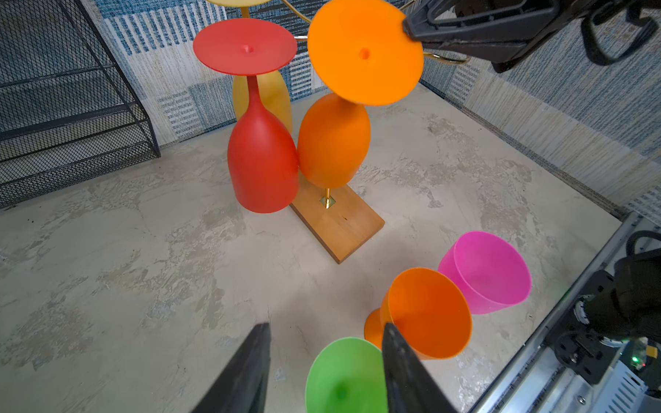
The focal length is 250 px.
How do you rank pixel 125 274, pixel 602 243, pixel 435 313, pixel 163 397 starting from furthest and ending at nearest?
pixel 602 243 > pixel 125 274 > pixel 163 397 > pixel 435 313

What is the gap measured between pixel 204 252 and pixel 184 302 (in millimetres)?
83

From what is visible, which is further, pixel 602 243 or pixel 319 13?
pixel 602 243

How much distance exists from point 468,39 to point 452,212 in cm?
42.4

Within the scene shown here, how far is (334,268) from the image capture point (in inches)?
17.72

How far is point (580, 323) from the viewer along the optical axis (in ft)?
1.36

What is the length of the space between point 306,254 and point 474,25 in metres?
0.39

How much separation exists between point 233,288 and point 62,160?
429 mm

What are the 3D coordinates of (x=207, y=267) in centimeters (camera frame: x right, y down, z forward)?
(-22.1, 10.2, 43.7)

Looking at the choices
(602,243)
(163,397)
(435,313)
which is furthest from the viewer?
(602,243)

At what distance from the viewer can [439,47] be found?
16.3 cm

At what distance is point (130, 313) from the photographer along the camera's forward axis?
0.39 meters

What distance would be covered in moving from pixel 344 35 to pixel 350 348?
0.26 meters

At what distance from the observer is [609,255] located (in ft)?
1.64

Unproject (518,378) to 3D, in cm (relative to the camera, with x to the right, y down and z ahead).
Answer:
(27.9, 23.7, 38.3)

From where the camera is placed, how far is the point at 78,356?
0.36 m

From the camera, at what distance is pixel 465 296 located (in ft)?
0.92

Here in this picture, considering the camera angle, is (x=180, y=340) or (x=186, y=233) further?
(x=186, y=233)

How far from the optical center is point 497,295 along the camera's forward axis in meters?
0.32

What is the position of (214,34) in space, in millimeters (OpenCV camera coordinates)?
(-91, -126, 185)

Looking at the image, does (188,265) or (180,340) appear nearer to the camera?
(180,340)

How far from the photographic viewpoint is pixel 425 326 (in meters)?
0.31

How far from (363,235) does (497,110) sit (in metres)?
0.56
